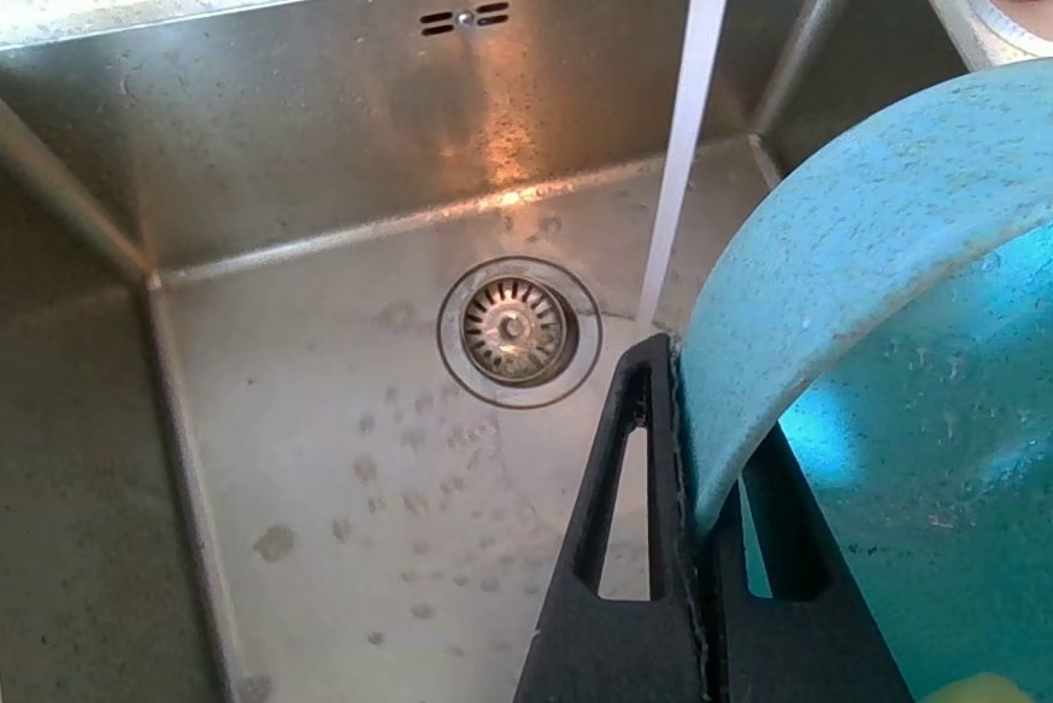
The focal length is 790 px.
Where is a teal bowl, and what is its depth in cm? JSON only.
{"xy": [1036, 300], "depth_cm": 16.4}
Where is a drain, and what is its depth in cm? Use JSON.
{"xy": [517, 312], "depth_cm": 56.4}
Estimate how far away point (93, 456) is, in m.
0.39
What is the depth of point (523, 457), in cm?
53.4
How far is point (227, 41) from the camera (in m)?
0.39
